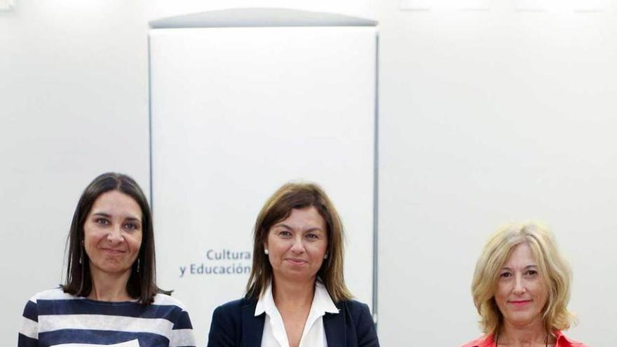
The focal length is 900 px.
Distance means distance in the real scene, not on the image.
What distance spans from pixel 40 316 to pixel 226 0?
2.84 metres

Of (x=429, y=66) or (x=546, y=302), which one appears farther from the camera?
(x=429, y=66)

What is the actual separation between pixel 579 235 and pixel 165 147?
254cm

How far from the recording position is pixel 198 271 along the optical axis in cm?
546

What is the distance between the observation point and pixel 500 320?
3.18 metres

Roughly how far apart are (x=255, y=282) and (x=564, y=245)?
2698 mm

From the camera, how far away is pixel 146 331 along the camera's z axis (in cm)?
302

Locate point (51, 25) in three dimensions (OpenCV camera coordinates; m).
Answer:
(-1.56, -0.90, 5.46)

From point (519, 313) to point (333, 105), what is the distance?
8.40 feet

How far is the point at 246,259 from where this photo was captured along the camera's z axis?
5.45 metres

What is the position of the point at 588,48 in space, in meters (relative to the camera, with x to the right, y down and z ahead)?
(1.66, -0.74, 5.34)

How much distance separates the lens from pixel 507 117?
5344 millimetres

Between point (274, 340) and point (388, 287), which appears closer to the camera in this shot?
point (274, 340)

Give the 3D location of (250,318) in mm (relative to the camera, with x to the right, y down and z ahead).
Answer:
(-202, 506, 3139)

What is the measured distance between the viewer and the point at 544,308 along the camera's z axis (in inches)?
122

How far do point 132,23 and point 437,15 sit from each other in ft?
5.99

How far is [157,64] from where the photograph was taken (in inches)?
215

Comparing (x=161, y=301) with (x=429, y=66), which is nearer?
(x=161, y=301)

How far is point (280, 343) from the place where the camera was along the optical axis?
10.1 ft

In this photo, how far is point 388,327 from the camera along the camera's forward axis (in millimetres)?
5367

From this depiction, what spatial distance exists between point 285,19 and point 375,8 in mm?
541
